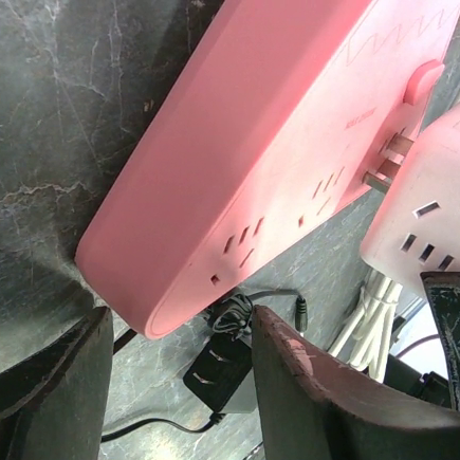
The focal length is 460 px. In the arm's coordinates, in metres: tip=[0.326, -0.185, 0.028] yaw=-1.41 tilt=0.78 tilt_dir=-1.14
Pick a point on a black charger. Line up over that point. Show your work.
Black charger: at (218, 365)
Where the gripper would land: (139, 281)
Offset right in the image ≈ 0.035 m
Offset up in the image ≈ -0.072 m
Image right, in the arm's axes = (cos(yaw), sin(yaw)) = (cos(-1.41), sin(-1.41)) = (0.160, -0.987)
Image up, in the arm's axes = (-sin(yaw), cos(yaw)) = (0.987, 0.160)
Move = offset right × image right + offset up × image up = 0.035 × (0.160, -0.987) + (-0.072) × (0.987, 0.160) = (-0.065, -0.046) m
Target = tip + move = (0.326, -0.185) + (-0.065, -0.046) = (0.261, -0.231) m
Length of the move = √((-0.065)² + (-0.046)²) = 0.080 m
Lined up already (within 0.02 m)? 0.080 ≥ 0.02, so no
